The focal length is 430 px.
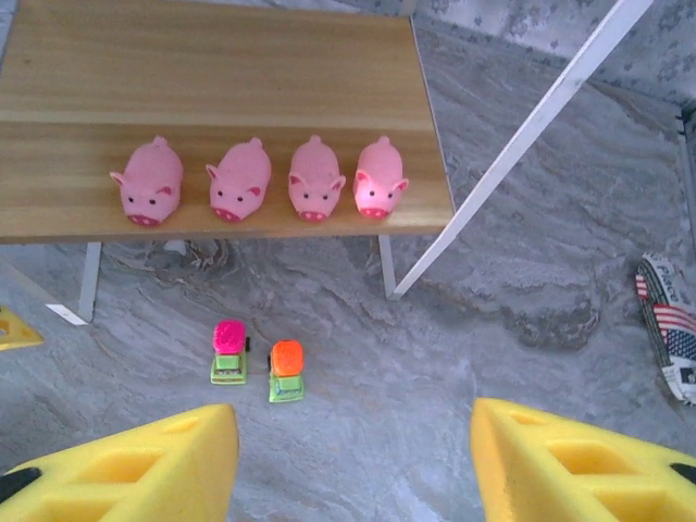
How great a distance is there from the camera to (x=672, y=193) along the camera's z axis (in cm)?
55.0

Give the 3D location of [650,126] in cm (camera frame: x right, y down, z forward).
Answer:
(42.6, -19.1, 59.4)

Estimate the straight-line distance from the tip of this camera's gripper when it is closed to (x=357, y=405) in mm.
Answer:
305

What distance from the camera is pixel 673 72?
0.607 metres

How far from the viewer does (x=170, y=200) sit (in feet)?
0.783

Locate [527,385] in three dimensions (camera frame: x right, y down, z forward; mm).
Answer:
(176, 122, 417)

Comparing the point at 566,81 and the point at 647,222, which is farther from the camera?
the point at 647,222

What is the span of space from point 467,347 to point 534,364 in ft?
0.238

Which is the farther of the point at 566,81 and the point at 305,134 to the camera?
the point at 305,134

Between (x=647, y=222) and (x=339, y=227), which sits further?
(x=647, y=222)

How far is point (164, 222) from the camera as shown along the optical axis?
0.249m

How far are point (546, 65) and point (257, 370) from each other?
22.59 inches

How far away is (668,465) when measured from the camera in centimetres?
6.2

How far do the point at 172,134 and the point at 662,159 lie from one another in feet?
2.038

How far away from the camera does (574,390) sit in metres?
0.423

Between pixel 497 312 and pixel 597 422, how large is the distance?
0.462ft

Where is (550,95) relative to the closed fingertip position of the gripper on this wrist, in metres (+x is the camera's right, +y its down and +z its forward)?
(0.081, -0.103, 0.078)

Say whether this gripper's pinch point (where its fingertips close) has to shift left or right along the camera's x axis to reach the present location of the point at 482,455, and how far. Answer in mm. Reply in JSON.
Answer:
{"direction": "right", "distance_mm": 26}

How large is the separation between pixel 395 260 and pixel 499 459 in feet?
1.218

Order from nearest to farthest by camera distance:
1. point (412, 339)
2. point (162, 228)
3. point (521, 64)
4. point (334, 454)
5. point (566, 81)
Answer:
point (566, 81) < point (162, 228) < point (334, 454) < point (412, 339) < point (521, 64)

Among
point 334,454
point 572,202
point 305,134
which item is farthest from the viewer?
point 572,202

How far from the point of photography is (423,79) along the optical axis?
1.080 ft

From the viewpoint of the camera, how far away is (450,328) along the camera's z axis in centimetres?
42.7

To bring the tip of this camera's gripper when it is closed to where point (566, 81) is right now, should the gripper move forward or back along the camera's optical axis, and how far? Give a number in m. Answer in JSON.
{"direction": "forward", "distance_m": 0.071}

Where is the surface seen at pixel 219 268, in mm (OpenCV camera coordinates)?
(-126, 6, 411)

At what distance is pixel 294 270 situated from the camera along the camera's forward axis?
42.4cm

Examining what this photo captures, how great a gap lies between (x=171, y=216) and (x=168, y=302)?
0.546 ft
